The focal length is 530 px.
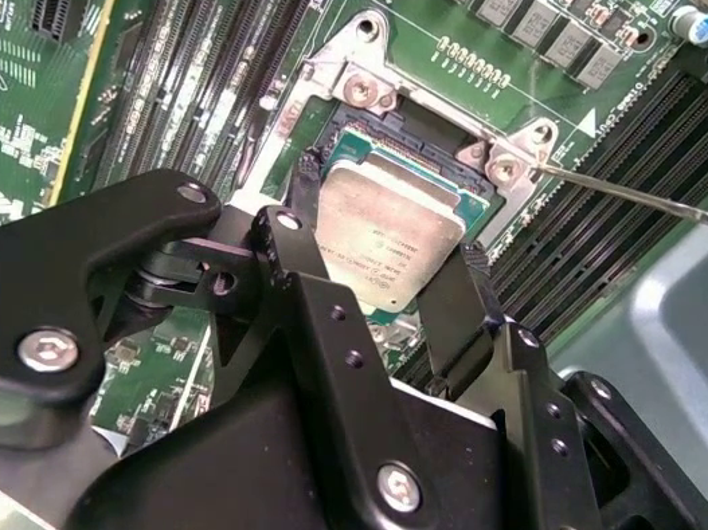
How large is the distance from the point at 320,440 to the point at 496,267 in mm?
119

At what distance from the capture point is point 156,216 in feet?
0.307

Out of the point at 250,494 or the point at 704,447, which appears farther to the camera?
the point at 704,447

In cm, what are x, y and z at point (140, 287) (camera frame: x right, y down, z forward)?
(-4.1, 0.4, 10.1)

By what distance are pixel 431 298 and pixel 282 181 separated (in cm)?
5.5

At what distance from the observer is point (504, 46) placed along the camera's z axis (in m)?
0.134

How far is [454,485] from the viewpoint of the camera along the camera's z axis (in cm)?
7.6

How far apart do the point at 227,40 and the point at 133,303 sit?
0.232 feet

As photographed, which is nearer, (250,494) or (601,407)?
(250,494)

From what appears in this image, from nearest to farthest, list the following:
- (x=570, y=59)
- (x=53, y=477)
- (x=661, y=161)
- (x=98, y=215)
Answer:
(x=53, y=477) < (x=98, y=215) < (x=570, y=59) < (x=661, y=161)

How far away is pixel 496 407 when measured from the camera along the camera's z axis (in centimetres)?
10.1

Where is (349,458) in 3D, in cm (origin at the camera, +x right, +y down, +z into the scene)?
(0.0, 2.3, 6.3)

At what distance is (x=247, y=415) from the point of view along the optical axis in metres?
0.071

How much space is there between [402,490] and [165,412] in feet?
0.578

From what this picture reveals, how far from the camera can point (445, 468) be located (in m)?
0.078

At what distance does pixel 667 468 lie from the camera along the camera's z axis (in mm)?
99

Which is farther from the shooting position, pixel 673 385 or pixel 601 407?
pixel 673 385

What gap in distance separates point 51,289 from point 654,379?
164mm

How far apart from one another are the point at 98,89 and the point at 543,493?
11.5 centimetres

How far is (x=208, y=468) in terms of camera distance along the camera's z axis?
62 millimetres

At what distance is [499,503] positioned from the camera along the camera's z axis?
0.256 ft

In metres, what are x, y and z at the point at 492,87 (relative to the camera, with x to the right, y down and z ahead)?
(0.037, -0.047, 0.140)

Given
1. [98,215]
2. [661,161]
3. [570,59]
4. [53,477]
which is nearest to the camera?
[53,477]
